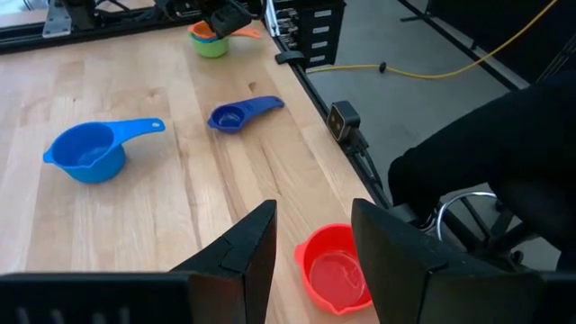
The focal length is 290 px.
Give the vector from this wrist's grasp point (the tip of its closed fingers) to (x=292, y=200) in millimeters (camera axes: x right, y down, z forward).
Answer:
(-7, 28, 277)

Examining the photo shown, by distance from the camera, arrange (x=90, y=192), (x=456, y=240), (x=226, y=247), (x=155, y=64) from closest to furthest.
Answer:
(x=226, y=247)
(x=90, y=192)
(x=155, y=64)
(x=456, y=240)

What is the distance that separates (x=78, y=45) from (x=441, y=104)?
177.9 centimetres

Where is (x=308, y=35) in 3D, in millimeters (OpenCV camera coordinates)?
(48, -344, 774)

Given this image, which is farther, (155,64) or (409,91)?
(409,91)

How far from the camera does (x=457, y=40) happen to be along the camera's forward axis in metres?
2.142

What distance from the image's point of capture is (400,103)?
1.746m

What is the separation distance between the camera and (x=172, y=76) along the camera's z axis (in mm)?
539

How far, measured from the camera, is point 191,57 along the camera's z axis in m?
0.578

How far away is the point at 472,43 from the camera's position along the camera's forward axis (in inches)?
82.04

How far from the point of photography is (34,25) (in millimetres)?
605

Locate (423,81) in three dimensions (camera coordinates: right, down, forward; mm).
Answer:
(863, -540, 1880)

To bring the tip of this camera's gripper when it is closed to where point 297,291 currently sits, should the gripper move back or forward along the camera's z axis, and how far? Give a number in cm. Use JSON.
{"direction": "forward", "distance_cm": 20.8}

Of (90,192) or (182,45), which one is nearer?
(90,192)

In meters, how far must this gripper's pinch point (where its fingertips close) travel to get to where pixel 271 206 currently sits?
0.020

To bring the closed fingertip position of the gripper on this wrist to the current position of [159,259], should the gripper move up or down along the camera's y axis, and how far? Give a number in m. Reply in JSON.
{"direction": "down", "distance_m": 0.091}

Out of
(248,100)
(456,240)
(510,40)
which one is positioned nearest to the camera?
(248,100)

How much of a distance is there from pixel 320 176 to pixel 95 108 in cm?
39.2

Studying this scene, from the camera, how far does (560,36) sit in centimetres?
158.9

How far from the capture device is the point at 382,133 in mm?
1593

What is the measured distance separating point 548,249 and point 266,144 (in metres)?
1.391

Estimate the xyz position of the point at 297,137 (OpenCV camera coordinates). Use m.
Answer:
(0.011, -0.043, 0.454)

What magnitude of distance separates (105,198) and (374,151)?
132.8cm

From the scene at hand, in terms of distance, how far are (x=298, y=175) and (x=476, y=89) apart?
1.925 m

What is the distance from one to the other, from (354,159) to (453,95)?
5.609ft

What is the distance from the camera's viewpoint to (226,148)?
0.437m

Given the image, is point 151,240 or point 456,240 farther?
point 456,240
